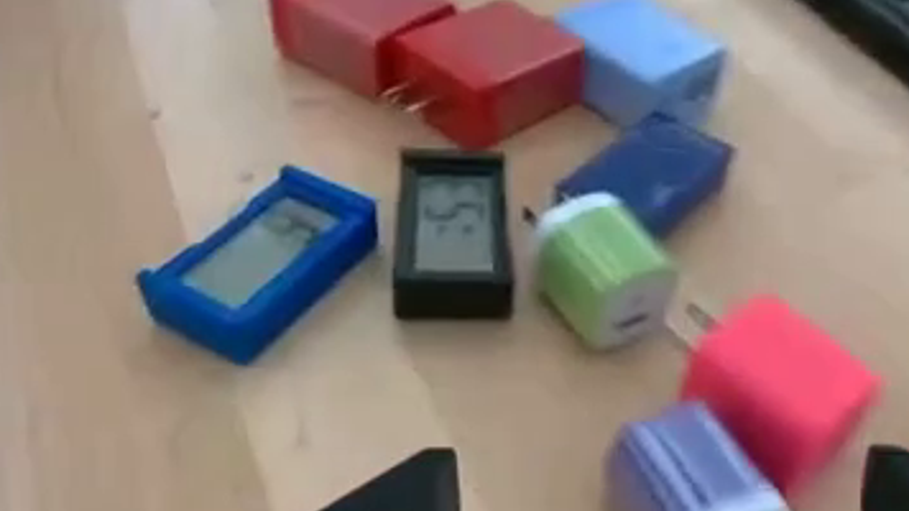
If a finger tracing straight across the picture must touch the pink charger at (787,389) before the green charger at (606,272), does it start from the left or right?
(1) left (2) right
2
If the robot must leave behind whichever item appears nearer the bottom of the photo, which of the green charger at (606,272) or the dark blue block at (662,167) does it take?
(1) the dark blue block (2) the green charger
1
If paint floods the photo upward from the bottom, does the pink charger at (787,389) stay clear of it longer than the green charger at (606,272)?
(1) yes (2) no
2
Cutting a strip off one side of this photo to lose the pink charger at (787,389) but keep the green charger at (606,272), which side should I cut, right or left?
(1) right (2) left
1
